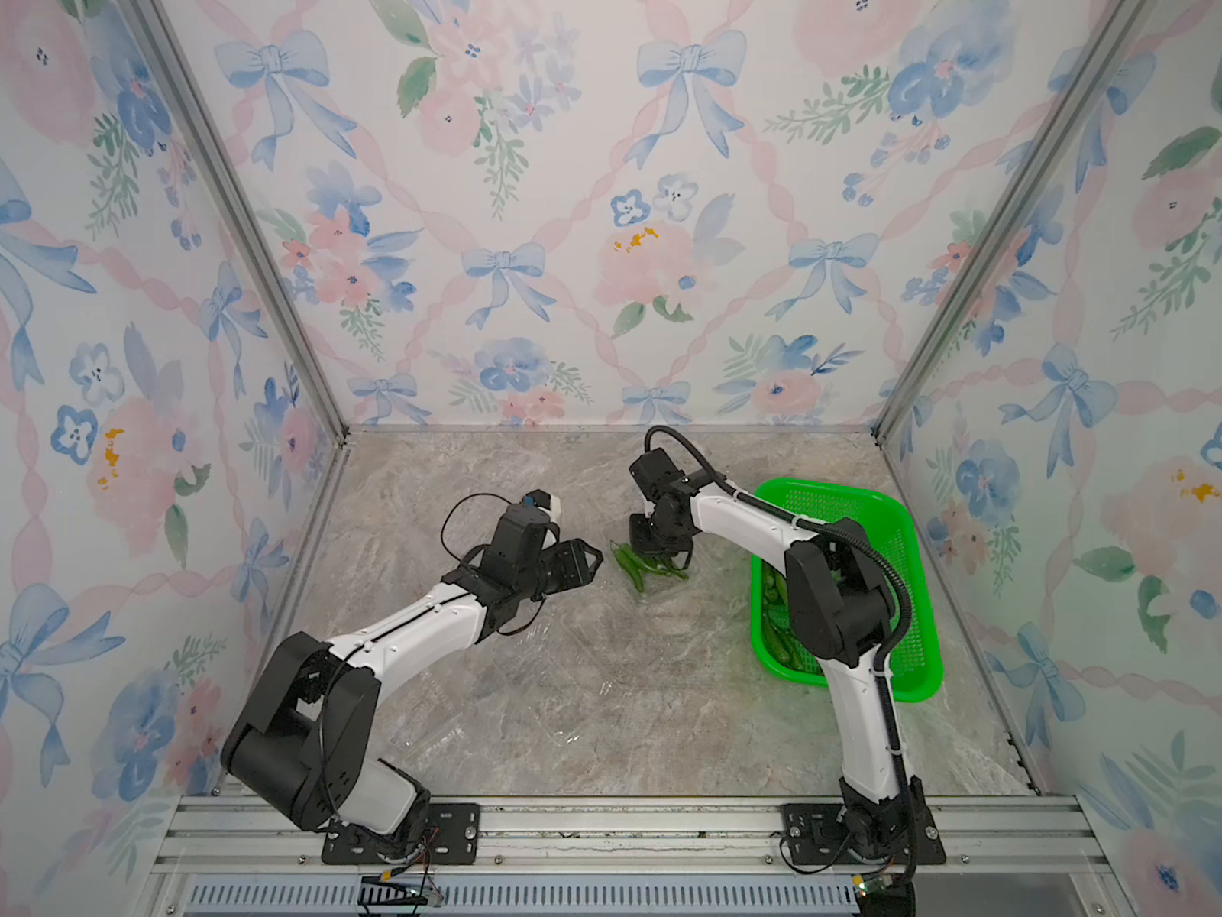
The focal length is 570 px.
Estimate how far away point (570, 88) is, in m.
0.785
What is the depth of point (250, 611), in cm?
94.9
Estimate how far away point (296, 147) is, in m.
0.832
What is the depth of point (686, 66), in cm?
76.7
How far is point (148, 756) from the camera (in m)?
0.721
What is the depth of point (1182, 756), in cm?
64.4
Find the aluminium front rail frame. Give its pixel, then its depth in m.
(522, 841), 0.764 m
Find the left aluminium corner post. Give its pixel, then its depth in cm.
(182, 63), 74.0 cm
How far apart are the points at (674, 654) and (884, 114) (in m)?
0.851
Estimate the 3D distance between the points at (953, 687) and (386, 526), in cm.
99.6
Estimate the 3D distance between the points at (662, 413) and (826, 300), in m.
0.382
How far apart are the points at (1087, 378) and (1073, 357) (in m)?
0.039
